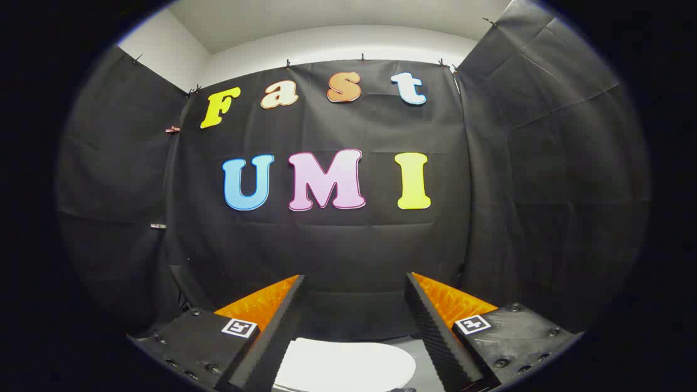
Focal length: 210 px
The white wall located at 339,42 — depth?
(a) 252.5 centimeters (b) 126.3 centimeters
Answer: b
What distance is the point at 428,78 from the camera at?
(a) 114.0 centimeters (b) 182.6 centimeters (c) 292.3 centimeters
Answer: a
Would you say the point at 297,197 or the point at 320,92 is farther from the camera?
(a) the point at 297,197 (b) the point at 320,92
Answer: b
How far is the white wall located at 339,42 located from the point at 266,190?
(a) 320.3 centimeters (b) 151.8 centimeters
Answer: b
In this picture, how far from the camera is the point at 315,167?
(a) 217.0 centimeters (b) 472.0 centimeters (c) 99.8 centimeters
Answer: c
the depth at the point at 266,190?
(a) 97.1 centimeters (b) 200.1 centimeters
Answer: a
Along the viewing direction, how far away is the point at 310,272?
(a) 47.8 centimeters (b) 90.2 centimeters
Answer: b
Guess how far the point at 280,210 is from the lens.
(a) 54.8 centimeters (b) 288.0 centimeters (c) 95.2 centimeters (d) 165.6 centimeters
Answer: c
